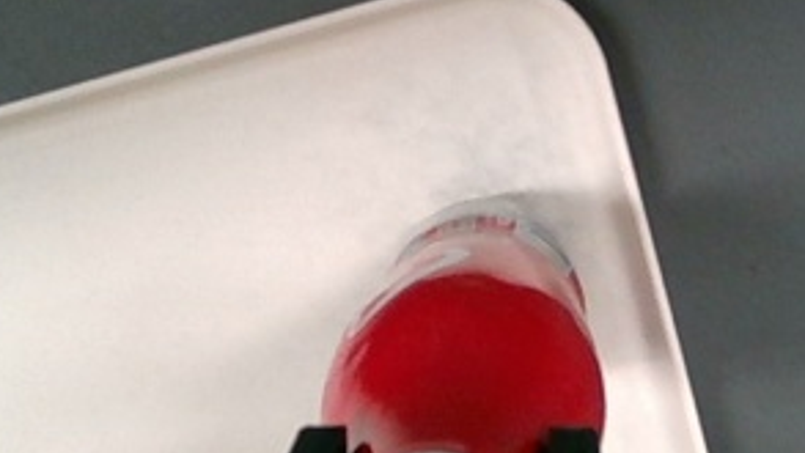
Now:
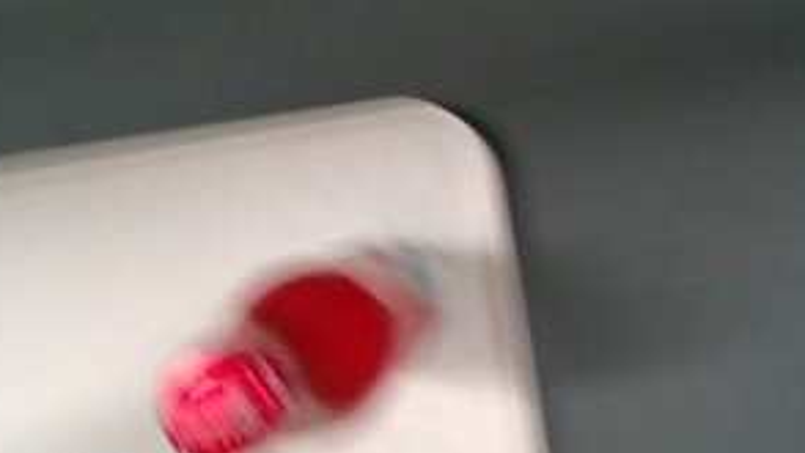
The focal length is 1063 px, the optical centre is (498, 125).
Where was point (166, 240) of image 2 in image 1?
[174, 204]
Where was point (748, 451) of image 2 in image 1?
out of view
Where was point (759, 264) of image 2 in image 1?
out of view
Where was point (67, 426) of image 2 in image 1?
out of view
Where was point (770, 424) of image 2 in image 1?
out of view
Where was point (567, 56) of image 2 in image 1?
out of view
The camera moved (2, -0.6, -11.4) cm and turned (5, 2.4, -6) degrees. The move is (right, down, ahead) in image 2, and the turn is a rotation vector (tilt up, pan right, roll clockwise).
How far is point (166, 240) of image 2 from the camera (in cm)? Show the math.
Same point in image 1: (174, 204)
Lens distortion: small
Without the rotation = (174, 204) rotated by (-5, -2.4, 6) degrees = (110, 262)
Disparity in x = 110 - 166 = -56 px
Pixels from centre = 110 - 498 = -388 px
Depth = (focal length * move right - pixels from centre * move ahead) / disparity = (1063 * 2 - (-388) * (-11.4)) / (-56) = (2126 - 4423.2) / (-56) = -2297.2 / (-56) = 41.0 cm
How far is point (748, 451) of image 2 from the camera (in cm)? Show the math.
Same point in image 1: out of view, so can't triangulate
Estimated depth: about 40.6 cm
